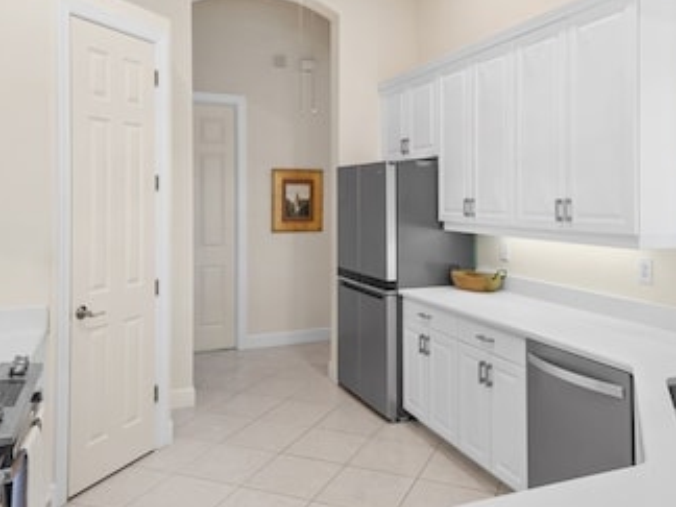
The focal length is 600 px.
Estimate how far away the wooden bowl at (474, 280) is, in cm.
382.6
